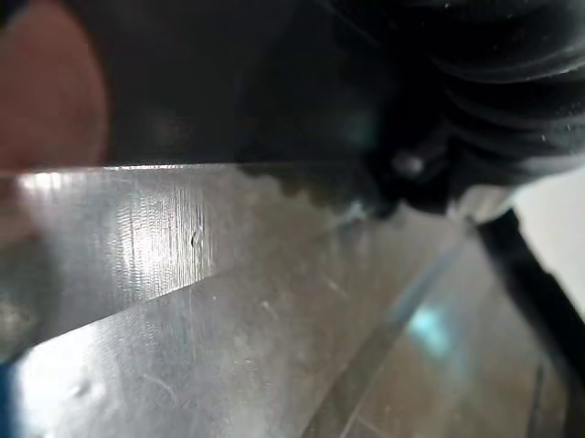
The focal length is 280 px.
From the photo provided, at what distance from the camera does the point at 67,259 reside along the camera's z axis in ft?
0.151

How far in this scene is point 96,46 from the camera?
0.150ft

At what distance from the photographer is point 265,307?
0.081 metres

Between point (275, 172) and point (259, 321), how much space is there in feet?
0.140

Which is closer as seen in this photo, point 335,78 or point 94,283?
point 94,283

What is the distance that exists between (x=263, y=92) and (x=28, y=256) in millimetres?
56

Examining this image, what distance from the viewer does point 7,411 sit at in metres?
0.042

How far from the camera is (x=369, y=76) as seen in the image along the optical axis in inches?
3.40

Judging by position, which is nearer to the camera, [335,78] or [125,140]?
[125,140]

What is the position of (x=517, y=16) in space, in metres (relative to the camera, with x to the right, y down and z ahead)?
(0.038, -0.037, 0.048)

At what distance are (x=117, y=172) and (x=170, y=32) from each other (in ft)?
0.093

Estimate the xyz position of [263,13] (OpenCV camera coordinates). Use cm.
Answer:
(-0.9, -5.1, 6.5)

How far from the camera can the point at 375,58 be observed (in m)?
0.086

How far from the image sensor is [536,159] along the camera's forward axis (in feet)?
0.224

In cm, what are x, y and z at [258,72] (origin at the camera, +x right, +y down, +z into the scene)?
(-1.0, -3.7, 6.5)

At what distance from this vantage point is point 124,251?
5.2cm

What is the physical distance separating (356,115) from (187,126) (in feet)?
0.182

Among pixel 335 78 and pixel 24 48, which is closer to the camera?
pixel 24 48

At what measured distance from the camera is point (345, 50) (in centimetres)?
8.0

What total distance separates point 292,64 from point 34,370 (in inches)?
3.19

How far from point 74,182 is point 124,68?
0.85 inches
